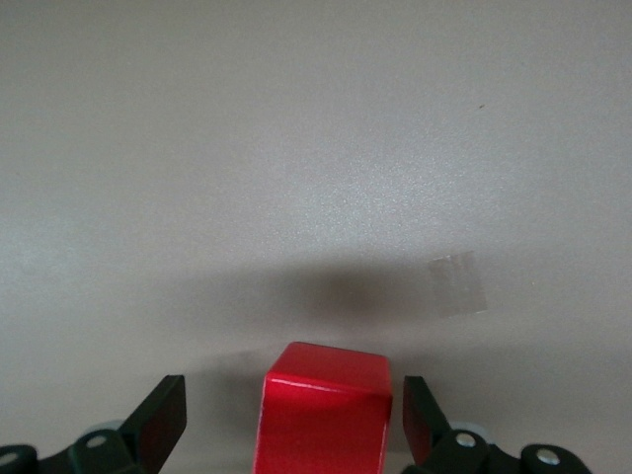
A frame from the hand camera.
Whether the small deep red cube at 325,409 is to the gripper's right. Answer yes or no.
yes
